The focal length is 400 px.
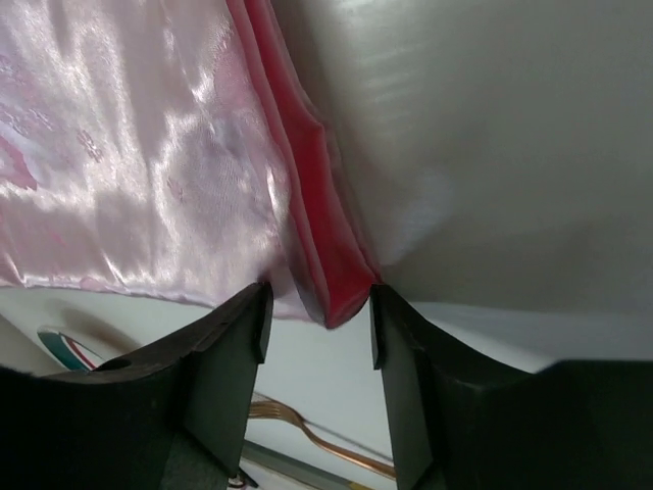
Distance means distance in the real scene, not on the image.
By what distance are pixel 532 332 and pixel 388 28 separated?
0.097 metres

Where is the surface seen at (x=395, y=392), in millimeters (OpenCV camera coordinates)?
(15, 38, 100)

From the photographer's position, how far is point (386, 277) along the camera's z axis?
13.8 cm

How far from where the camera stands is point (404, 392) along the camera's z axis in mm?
86

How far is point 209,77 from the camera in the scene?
0.376ft

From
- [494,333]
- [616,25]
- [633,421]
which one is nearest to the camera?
[633,421]

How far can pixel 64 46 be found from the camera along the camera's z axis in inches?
5.54

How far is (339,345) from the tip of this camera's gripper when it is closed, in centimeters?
4.7

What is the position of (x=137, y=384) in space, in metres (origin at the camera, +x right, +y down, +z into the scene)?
(-0.028, 0.020, 0.057)

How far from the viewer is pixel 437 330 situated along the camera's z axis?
0.323ft

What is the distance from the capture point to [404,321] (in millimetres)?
104

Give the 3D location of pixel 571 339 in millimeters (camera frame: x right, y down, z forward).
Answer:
(71, 29, 119)

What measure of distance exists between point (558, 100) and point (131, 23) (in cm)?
12.1

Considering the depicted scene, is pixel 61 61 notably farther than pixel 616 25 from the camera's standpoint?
Yes

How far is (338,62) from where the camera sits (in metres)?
0.094

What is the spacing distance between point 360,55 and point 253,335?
0.088m

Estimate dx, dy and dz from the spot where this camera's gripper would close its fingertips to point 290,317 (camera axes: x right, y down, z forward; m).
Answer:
(-0.013, 0.013, 0.021)

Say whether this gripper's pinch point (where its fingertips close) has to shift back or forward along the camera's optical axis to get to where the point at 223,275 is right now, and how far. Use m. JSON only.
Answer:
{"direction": "forward", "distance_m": 0.023}

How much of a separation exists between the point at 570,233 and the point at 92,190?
20.0 cm

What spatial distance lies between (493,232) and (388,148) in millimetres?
35

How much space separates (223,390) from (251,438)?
322 millimetres

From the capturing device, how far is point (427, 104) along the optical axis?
0.091 meters

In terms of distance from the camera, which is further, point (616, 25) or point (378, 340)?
point (378, 340)

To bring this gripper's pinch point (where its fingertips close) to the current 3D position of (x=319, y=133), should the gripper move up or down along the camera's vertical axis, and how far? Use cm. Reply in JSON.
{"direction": "up", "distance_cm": 4.9}

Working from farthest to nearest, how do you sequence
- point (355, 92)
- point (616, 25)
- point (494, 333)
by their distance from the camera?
1. point (494, 333)
2. point (355, 92)
3. point (616, 25)

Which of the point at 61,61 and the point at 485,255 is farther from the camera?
the point at 61,61

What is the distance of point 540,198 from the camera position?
3.67 inches
